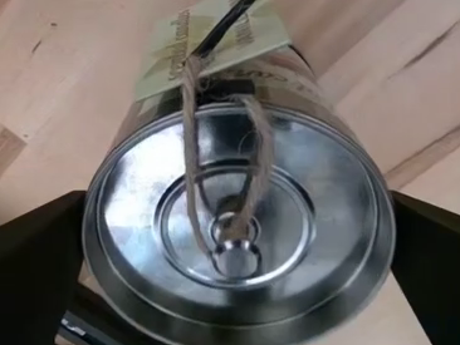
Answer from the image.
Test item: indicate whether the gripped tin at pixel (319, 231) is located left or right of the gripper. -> right
